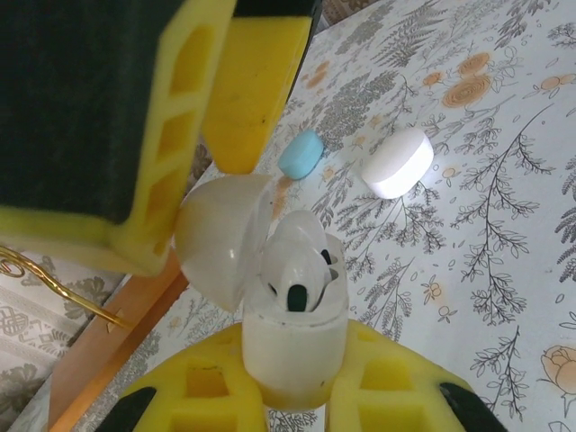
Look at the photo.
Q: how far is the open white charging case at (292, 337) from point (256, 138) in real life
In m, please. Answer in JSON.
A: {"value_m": 0.094}
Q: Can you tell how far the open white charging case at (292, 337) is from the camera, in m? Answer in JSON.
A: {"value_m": 0.058}
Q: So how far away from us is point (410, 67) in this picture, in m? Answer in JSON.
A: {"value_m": 0.393}
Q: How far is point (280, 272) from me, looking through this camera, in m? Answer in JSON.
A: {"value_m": 0.067}
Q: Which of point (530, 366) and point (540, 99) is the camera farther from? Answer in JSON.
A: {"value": "point (540, 99)"}
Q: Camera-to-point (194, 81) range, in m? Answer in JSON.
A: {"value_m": 0.051}
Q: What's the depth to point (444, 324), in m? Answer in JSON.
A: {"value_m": 0.187}
